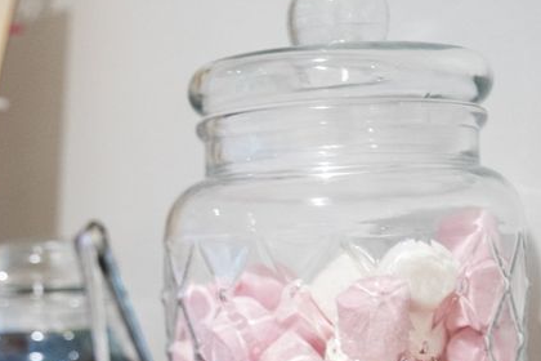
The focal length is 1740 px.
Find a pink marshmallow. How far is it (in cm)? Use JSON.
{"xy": [236, 339], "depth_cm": 74.1}
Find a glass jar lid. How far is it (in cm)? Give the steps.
Location: (339, 56)
Endpoints: (195, 74), (478, 53)
Apparent span = sqrt((478 - 195)^2 + (74 - 53)^2) = 284 px
True span: about 12.5 cm
Distance = focal length * true span / apparent span = 1740 * 12.5 / 284 = 76.6 cm
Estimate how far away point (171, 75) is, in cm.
95.5
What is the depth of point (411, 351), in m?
0.71
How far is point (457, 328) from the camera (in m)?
0.73
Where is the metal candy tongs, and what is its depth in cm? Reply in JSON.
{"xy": [102, 351], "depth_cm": 84.1}
